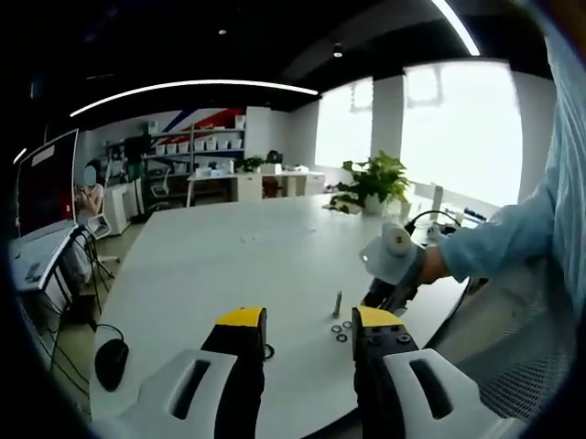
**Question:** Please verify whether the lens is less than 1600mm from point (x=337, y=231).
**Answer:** Yes.

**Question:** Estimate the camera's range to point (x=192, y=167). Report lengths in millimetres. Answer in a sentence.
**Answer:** Along the camera's viewing axis, point (x=192, y=167) is 4394mm out.

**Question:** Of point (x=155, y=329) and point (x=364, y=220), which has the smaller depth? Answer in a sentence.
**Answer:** Between point (x=155, y=329) and point (x=364, y=220), the one more in the foreground is point (x=155, y=329).

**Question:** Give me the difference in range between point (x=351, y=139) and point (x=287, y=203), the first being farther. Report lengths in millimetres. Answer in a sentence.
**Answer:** Subtracting the depth of point (x=287, y=203) from that of point (x=351, y=139) gives 2349mm.

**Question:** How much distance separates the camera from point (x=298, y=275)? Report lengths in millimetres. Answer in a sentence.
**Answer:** Point (x=298, y=275) appears at a camera distance of 475mm.

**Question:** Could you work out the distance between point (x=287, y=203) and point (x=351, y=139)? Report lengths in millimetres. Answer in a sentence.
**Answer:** distance from point (x=287, y=203) to point (x=351, y=139) is roughly 2983mm

